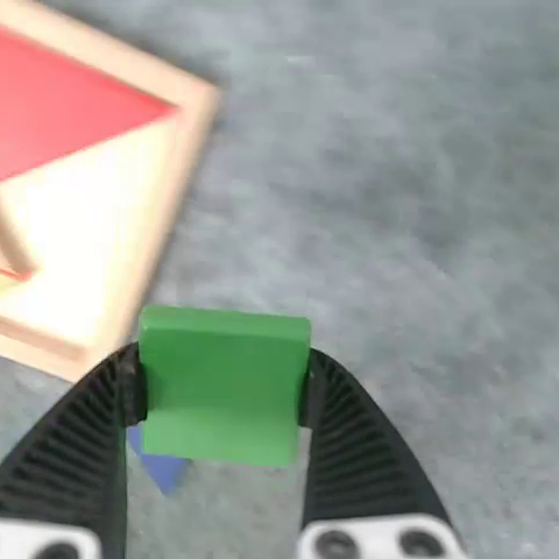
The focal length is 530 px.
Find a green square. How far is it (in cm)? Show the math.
Position in the image: (225, 349)
Opposite edges: (146, 379), (301, 393)
Size in the image = √((301 − 146)² + (393 − 379)²) = 156 px
True size ≈ 3.5 cm
Distance = focal length × true size / size in the image = 530 × 3.5 / 156 = 11.9 cm
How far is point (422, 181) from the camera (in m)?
0.183
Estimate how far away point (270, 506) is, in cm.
23.9
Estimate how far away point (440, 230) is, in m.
0.190
